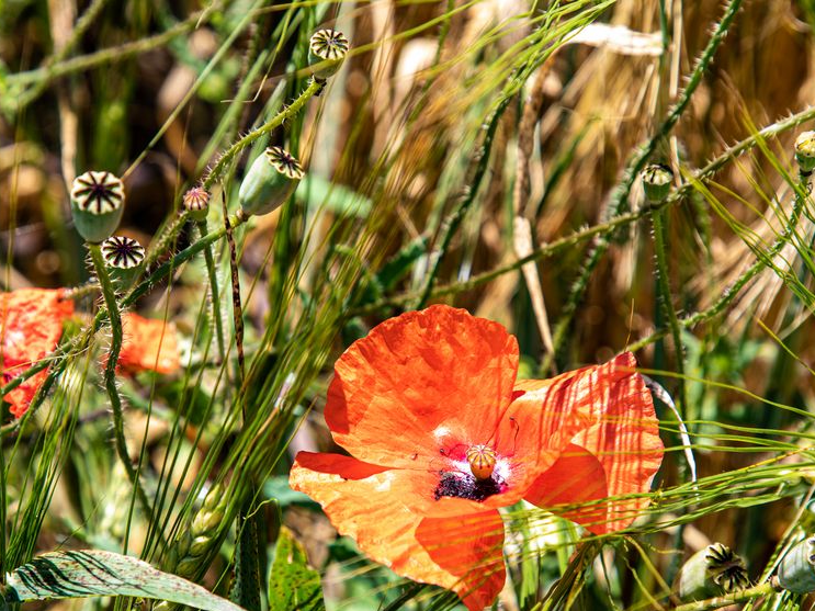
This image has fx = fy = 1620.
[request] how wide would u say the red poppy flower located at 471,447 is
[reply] 7.9 cm
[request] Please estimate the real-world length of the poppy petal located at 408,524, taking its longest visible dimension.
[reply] 4.9 cm
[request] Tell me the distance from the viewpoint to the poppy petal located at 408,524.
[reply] 34.1 cm
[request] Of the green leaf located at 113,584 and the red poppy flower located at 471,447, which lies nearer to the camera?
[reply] The green leaf
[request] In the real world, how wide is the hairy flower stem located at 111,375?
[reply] 0.2 cm
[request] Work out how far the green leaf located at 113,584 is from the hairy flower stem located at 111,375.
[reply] 4.7 cm
